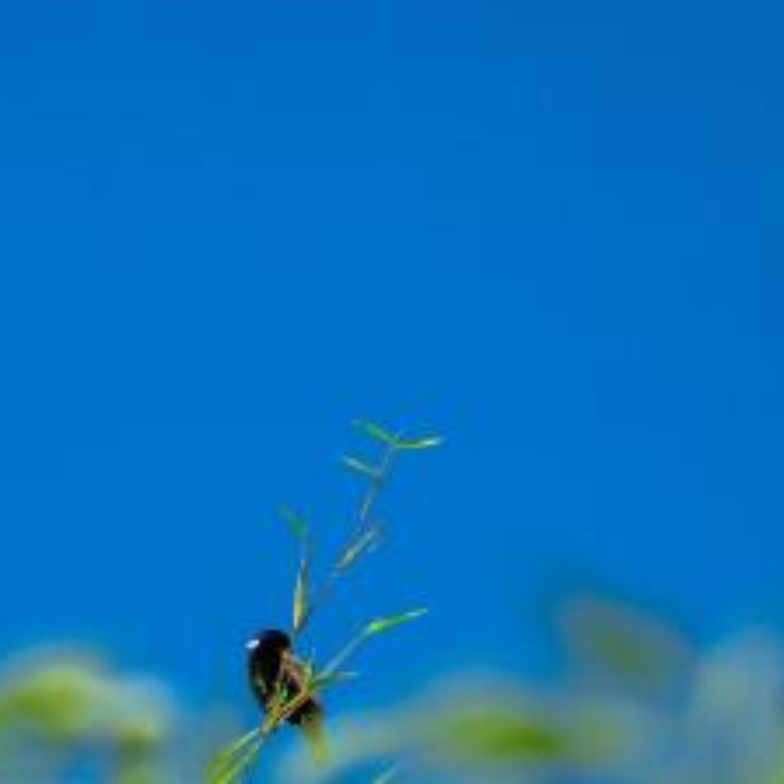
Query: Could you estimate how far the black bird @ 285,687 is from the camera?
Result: Approximately 9.4 ft.
